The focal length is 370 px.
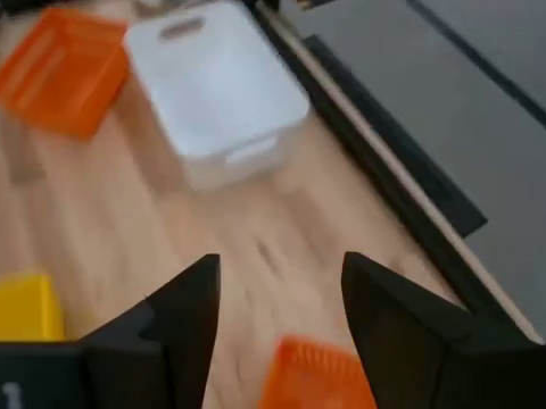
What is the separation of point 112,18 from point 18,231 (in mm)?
378

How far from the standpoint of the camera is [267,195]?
0.436 meters

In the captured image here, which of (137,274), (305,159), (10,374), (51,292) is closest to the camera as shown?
(10,374)

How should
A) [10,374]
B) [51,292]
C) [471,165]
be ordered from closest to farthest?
[10,374] → [51,292] → [471,165]

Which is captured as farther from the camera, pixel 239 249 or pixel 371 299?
pixel 239 249

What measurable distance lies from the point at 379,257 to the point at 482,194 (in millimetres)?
1020

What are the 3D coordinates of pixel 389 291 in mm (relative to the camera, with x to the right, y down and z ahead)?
(25, 18, 80)

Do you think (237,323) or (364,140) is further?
(364,140)

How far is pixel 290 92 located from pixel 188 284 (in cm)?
35.6

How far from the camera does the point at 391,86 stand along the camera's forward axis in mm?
1461

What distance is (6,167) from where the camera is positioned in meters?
0.413

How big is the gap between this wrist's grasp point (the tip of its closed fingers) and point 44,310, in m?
0.257

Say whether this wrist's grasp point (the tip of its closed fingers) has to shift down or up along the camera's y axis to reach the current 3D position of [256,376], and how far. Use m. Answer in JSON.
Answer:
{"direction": "down", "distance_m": 0.139}

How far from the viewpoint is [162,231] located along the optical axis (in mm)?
397

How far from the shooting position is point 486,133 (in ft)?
4.555

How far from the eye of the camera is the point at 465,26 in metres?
1.690

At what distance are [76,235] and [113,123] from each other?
16.3 cm

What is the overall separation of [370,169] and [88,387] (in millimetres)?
451

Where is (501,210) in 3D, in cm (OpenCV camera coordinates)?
(72.7, 2.0, 123.4)

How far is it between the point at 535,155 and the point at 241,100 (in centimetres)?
130.8

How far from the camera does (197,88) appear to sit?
45.8 centimetres

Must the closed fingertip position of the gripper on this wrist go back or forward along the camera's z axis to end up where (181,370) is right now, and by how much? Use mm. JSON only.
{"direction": "back", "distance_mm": 45}

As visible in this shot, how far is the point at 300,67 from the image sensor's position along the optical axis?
524 millimetres

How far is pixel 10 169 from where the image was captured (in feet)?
1.354

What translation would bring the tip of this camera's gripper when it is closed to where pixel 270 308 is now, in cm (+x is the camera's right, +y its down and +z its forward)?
(-0.5, 8.5, 26.0)

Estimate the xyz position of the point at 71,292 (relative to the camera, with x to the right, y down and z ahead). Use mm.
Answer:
(-203, 88, 352)
